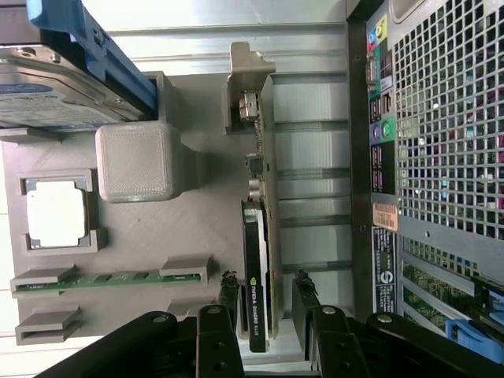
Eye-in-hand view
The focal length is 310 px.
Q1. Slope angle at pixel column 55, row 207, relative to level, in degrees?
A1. 3

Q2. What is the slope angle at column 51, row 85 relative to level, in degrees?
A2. 89

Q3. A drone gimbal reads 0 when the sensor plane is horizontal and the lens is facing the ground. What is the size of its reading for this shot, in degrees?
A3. 3

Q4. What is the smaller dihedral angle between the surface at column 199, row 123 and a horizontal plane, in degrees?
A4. 2

